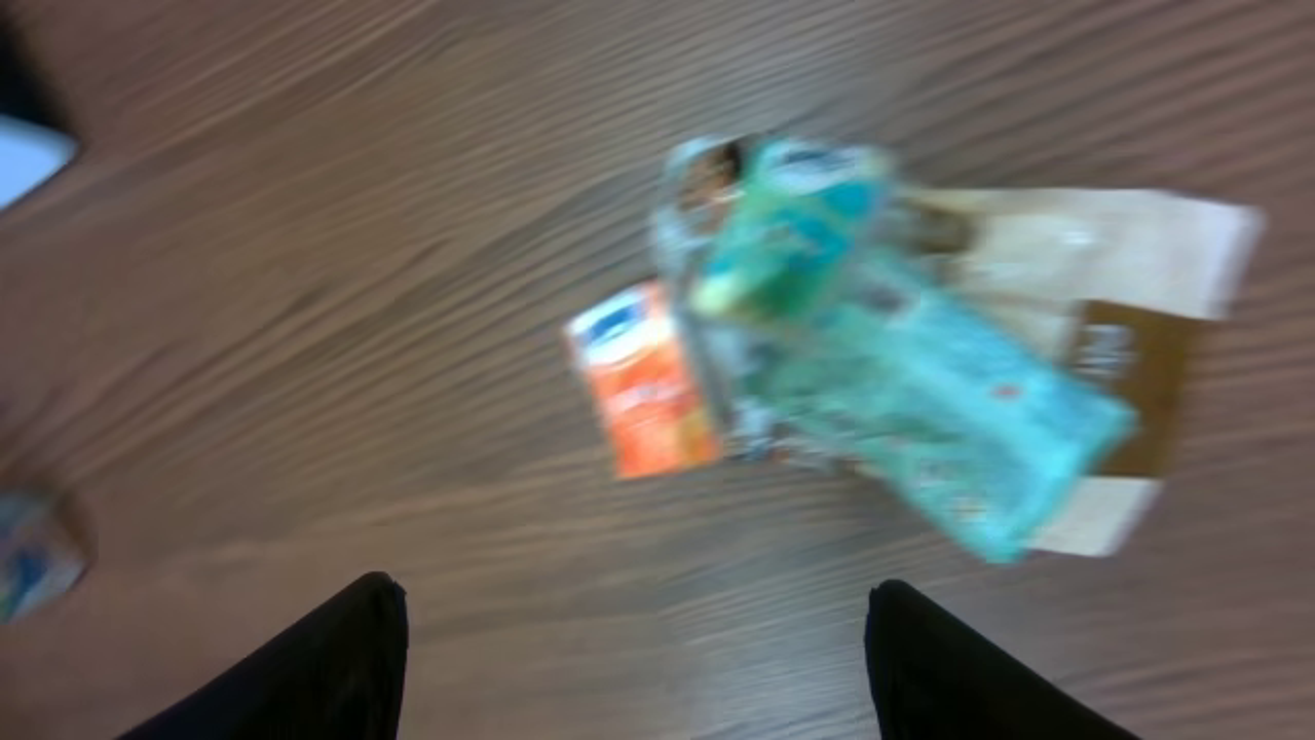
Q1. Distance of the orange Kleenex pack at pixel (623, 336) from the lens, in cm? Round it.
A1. 27 cm

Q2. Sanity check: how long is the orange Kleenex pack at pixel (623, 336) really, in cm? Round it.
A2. 7 cm

